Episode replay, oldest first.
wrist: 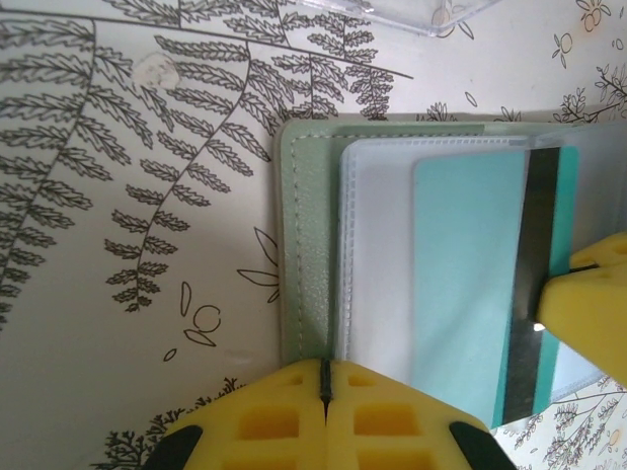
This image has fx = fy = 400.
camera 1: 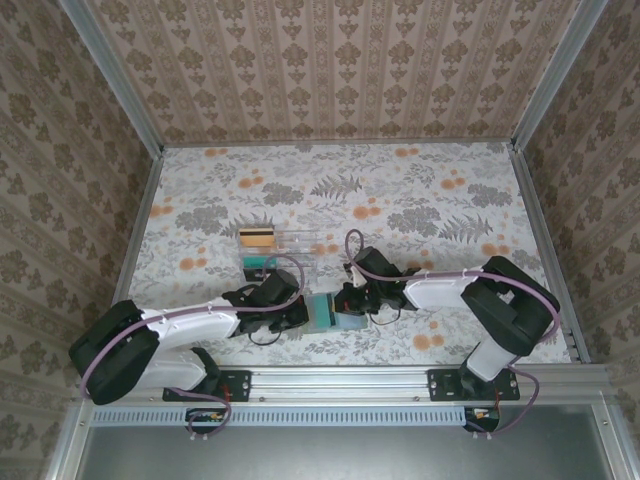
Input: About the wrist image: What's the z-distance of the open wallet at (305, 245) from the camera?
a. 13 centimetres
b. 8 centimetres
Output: b
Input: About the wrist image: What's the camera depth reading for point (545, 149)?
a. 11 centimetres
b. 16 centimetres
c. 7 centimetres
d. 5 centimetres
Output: a
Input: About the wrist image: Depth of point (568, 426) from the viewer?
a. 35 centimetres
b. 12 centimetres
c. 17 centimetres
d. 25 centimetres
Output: c
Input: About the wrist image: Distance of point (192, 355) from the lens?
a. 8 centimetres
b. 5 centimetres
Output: a
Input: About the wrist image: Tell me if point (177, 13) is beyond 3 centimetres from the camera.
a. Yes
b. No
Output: a
